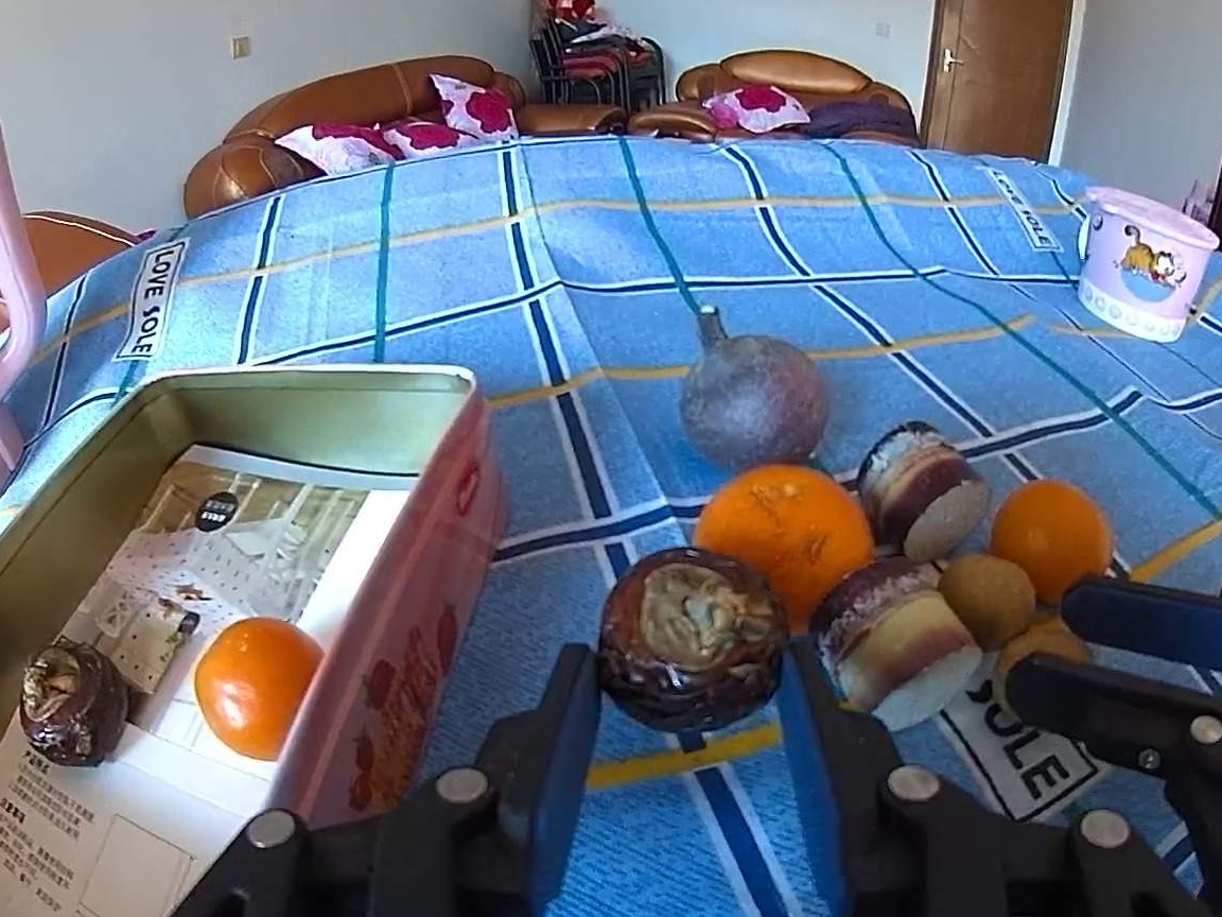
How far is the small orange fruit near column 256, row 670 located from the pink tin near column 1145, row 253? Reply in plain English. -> It comes to 0.475m.
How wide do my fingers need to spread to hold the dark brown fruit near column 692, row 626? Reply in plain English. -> Around 0.033m, I'd say.
